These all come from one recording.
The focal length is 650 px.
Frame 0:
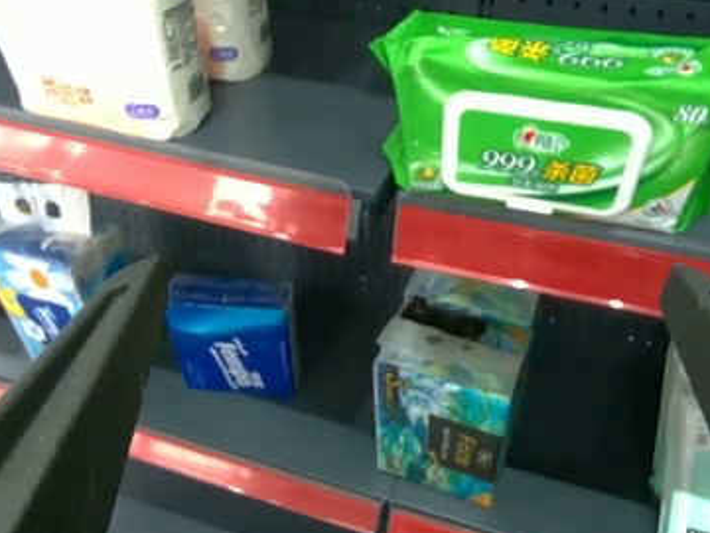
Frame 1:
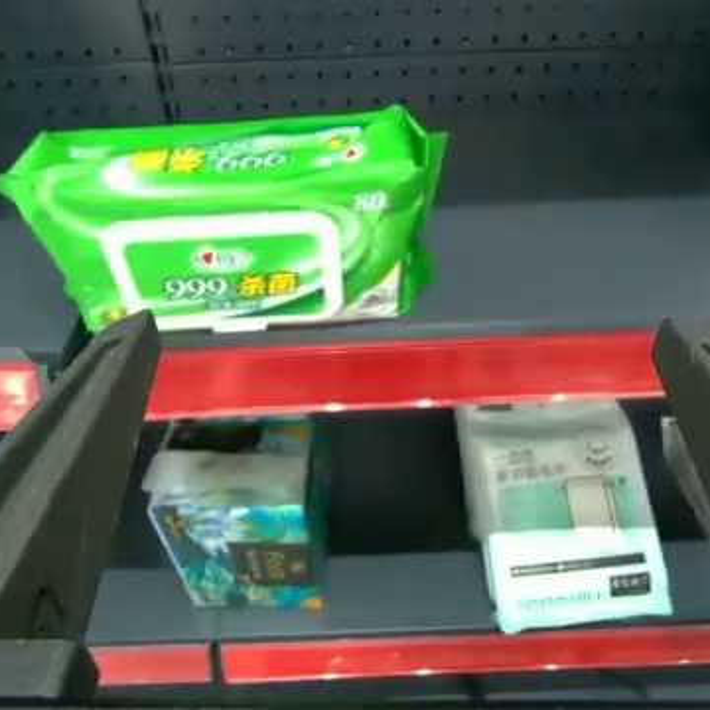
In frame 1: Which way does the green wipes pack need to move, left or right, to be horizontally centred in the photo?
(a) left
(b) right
b
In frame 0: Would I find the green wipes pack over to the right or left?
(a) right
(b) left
a
